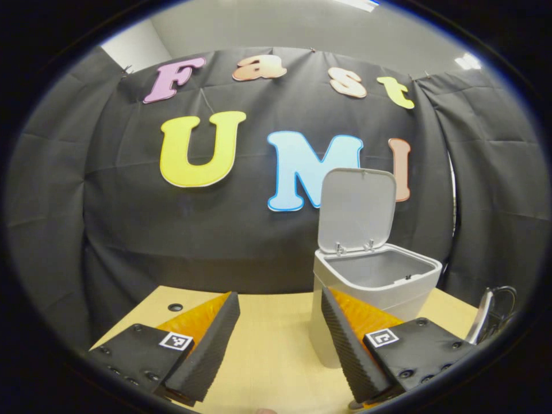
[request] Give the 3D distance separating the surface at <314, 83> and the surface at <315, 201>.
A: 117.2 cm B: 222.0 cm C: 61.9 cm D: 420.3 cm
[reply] C
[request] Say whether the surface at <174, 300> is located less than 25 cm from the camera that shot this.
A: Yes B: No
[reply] B
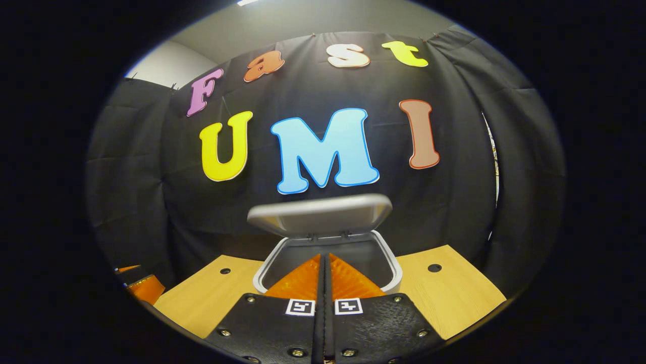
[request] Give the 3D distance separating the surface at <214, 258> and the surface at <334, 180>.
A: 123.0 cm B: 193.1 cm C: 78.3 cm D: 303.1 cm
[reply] C
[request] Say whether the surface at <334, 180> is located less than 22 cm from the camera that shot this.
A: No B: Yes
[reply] A
